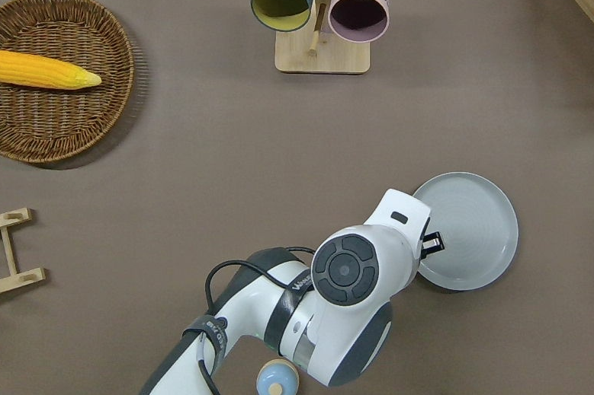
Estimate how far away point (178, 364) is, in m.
0.48
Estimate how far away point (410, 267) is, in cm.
62.8
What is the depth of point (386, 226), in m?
0.64
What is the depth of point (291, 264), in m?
0.61
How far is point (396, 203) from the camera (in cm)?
67.2
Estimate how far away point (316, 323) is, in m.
0.54
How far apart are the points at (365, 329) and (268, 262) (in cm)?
13.3
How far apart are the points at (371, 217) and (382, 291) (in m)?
0.15
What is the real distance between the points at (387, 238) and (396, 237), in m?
0.05
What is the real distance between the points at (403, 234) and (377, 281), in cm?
13.7
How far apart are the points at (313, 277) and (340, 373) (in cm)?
10.7
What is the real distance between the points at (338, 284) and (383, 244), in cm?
6.5
